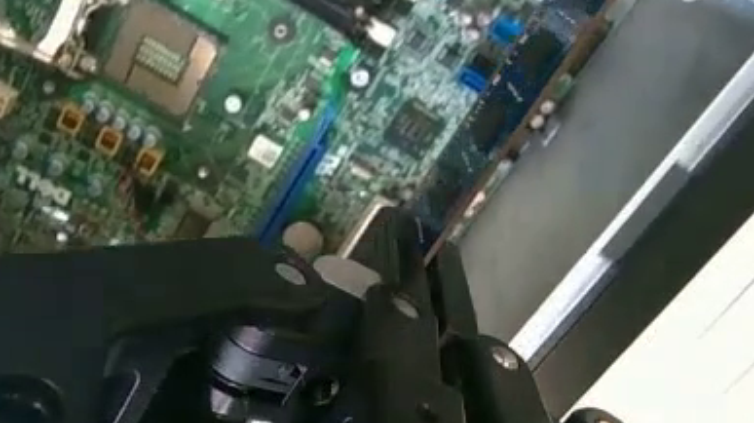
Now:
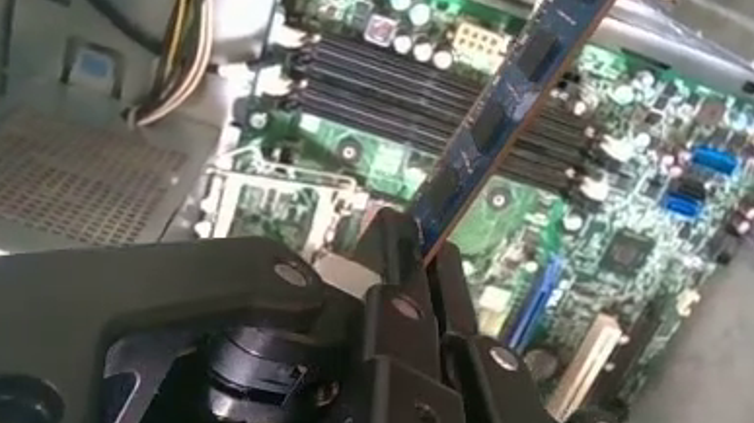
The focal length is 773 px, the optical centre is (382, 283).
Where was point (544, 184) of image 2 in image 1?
[328, 19]
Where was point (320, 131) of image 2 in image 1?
out of view
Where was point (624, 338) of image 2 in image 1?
hidden
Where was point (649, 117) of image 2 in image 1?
out of view
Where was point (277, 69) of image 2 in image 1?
out of view
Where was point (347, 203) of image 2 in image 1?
out of view
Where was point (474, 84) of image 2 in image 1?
out of view
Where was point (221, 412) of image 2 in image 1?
on the gripper
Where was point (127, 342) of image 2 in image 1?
on the gripper
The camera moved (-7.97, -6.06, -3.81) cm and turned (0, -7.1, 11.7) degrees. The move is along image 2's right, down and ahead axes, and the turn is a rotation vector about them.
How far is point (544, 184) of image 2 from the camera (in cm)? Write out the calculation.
Same point in image 1: (328, 19)
Lens distortion: small
Corrected for the turn = (328, 19) rotated by (0, 7.1, -11.7) degrees = (371, 27)
Disparity in x = 371 - 544 = -173 px
Pixels from centre = 371 - 382 = -11 px
Depth = (focal length * move right - pixels from centre * move ahead) / disparity = (773 * (-7.97) - (-11) * (-3.81)) / (-173) = (-6160.81 - 41.91) / (-173) = -6202.72 / (-173) = 35.9 cm
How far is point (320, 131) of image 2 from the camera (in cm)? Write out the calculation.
Same point in image 1: out of view, so can't triangulate
Estimated depth ~ 35.2 cm
